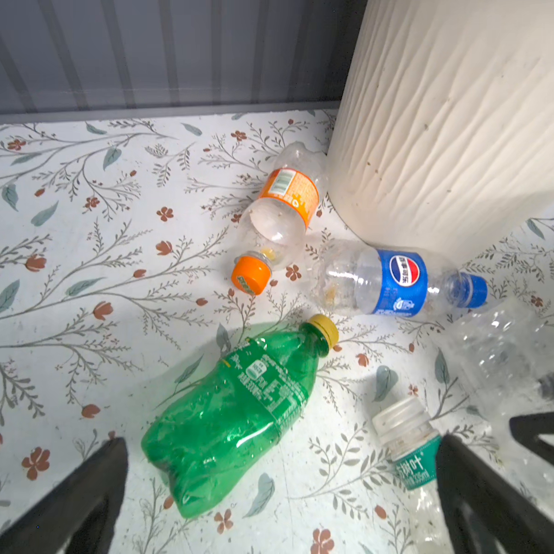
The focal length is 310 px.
**In the OpenGL convention, where the camera looks down the negative z axis, which object has the more negative z value, the orange-label bottle at pixel (290, 185) or the green bottle at pixel (219, 428)?
A. the green bottle
B. the orange-label bottle**
B

**Suppose a cable pulls the orange-label bottle at pixel (290, 185) and the green bottle at pixel (219, 428) toward the lens at the same speed. Does the green bottle at pixel (219, 428) arrive first?
A. yes
B. no**
A

